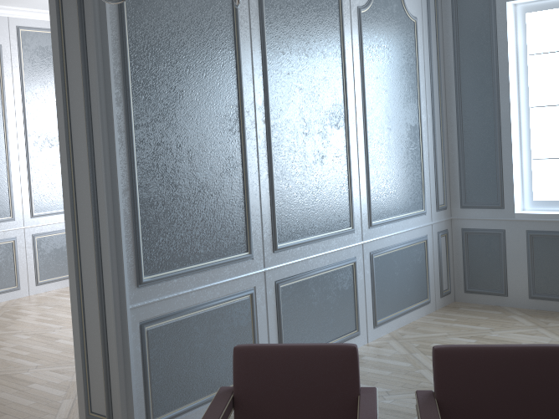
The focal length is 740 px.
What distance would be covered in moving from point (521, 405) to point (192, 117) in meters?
1.94

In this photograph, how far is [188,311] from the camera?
11.7 feet

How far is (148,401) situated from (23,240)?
13.4ft

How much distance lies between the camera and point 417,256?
5460 millimetres

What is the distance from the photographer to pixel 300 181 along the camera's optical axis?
4292 millimetres

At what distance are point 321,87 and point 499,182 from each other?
1887 mm

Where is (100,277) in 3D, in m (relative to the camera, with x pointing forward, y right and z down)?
(3.25, -0.79, 0.30)

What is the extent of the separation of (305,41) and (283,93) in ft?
1.29

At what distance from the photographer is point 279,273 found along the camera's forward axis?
163 inches

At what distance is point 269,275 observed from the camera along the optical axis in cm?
407

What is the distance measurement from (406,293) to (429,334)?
1.22 feet

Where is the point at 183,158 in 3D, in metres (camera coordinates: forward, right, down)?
(3.53, -0.46, -0.24)

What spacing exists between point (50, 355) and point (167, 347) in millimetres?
1828

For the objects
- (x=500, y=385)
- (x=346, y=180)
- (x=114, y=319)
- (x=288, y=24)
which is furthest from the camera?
(x=346, y=180)

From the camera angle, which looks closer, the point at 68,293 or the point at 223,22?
the point at 223,22

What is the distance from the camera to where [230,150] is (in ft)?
12.5

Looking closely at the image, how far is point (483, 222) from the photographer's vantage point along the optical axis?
576 centimetres

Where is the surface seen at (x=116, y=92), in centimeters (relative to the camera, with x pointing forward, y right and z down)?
(319, -71, -51)

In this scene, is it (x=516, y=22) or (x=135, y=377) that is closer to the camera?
(x=135, y=377)

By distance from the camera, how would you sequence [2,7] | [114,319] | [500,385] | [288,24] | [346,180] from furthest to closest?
1. [2,7]
2. [346,180]
3. [288,24]
4. [114,319]
5. [500,385]

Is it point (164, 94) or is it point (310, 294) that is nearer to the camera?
point (164, 94)

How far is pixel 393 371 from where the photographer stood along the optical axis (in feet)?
14.2

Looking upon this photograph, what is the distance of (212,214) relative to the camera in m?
3.70
